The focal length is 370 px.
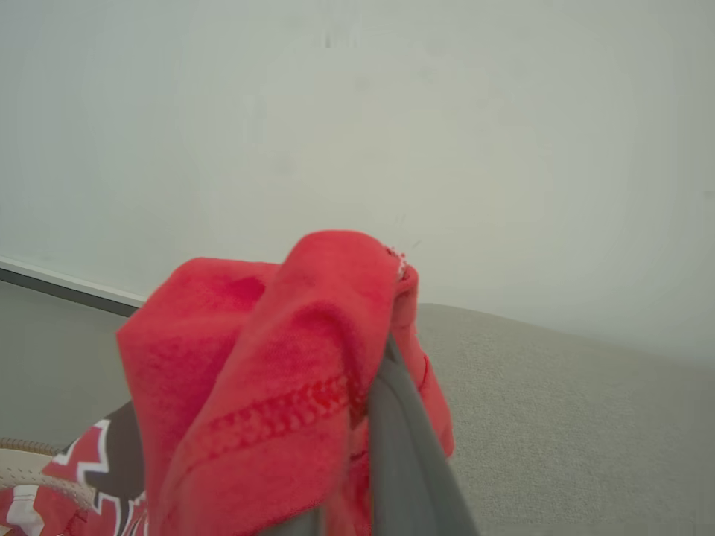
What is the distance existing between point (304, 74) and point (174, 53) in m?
0.184

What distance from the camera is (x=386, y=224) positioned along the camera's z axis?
567 millimetres

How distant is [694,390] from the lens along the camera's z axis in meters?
0.400

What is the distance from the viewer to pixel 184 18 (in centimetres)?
48.6

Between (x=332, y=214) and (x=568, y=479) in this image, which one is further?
(x=332, y=214)

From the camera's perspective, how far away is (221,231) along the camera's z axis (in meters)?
0.625

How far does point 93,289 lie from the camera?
0.734 metres

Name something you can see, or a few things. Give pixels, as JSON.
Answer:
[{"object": "jersey", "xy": [272, 372]}]

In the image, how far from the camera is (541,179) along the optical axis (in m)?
0.496

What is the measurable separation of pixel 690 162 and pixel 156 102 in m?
0.735

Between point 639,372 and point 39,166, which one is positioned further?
point 39,166

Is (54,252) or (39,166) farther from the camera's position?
(54,252)

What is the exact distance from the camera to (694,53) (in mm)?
397

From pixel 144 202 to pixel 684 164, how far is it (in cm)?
80.4

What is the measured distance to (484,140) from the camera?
0.487m

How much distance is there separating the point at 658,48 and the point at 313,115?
418 mm

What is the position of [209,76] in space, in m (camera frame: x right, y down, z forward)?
(-0.204, -0.264, 0.514)

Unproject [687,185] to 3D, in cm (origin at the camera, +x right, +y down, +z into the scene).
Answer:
(43.5, -10.9, 46.1)
